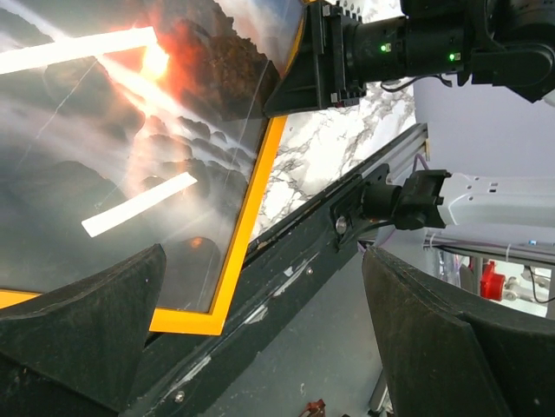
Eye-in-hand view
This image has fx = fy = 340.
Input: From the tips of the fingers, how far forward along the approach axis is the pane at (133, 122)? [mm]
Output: 162 millimeters
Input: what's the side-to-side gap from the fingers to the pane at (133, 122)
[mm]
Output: left: 118 millimeters
